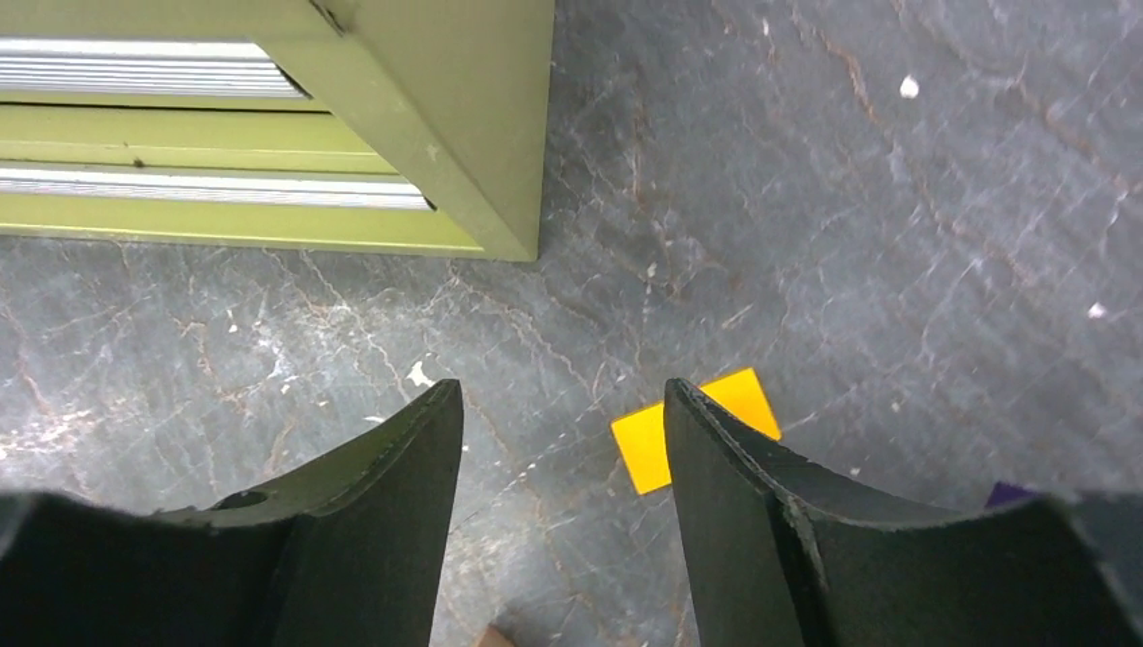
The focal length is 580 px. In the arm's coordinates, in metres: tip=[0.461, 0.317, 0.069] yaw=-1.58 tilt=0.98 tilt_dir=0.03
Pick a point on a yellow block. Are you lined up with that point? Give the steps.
Yellow block: at (736, 390)
Going straight down, the gripper lands at: (572, 388)
Offset right in the image ≈ 0.056 m
Offset up in the image ≈ 0.000 m
Image right, in the arm's axes = (cos(yaw), sin(yaw)) = (cos(-1.58), sin(-1.58)) = (-0.009, -1.000)
Image up, in the arm's axes = (-sin(yaw), cos(yaw)) = (1.000, -0.009)
Move = offset right · image right + offset up · image up = 0.056 · (-0.009, -1.000) + 0.000 · (1.000, -0.009) = (-0.001, -0.056) m
Target = tip + move = (0.461, 0.317) + (-0.001, -0.056) = (0.460, 0.261) m
Distance to move = √((-0.001)² + (-0.056)²) = 0.056 m
Lined up (within 0.02 m)? 0.056 ≥ 0.02, so no
